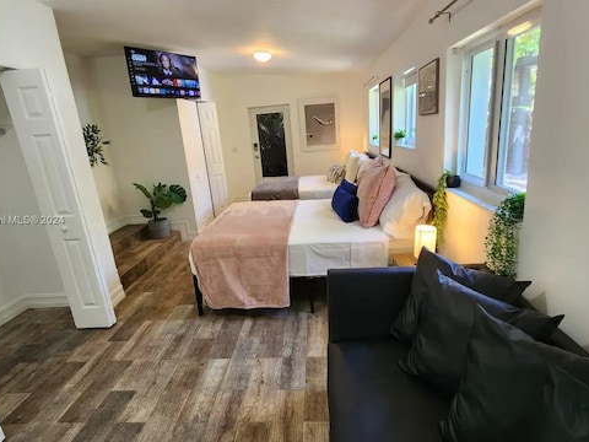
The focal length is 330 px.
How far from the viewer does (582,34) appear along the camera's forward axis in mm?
1061

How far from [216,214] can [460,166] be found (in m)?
4.01

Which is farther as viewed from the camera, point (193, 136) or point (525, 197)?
point (193, 136)

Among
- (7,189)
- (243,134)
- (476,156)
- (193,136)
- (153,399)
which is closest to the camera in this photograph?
(153,399)

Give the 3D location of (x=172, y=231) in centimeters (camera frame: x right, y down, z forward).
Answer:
(-167, 14, 451)

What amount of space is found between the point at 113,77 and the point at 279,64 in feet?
7.63

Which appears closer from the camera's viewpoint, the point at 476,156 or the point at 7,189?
the point at 476,156

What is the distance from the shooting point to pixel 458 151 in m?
2.38

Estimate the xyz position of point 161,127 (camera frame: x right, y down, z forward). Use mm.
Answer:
(-1705, -1205, 4229)

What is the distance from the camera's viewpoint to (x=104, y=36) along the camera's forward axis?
319 centimetres

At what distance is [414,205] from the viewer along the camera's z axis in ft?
7.94

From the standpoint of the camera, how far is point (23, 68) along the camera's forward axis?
221 cm

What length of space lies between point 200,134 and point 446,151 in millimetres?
3655

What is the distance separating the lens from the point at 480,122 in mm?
2141

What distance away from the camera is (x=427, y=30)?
2.62m

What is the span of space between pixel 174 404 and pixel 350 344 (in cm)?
107

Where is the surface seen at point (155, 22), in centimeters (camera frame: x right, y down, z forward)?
(-121, -173, 287)

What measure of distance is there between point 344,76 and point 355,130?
1012 millimetres

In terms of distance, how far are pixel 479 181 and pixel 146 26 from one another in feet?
10.0

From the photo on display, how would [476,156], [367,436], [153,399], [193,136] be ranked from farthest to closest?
[193,136]
[476,156]
[153,399]
[367,436]

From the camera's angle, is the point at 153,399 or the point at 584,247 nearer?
the point at 584,247

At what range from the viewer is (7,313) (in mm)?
2889

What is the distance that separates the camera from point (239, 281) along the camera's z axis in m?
2.53
